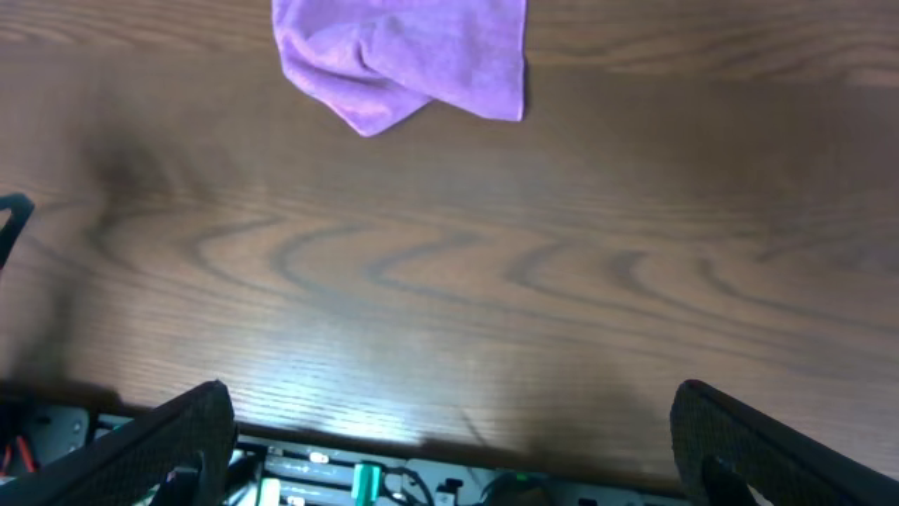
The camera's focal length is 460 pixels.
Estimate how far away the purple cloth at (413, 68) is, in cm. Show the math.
True span ≈ 24.1 cm
Opposite edges: (283, 68), (523, 68)
Span in pixels = 523 - 283 = 240 px
Distance from the camera = focal length × true span / span in pixels = 460 × 24.1 / 240 = 46.2 cm
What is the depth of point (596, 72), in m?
0.451
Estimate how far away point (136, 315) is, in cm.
45.7
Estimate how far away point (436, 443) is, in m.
0.412
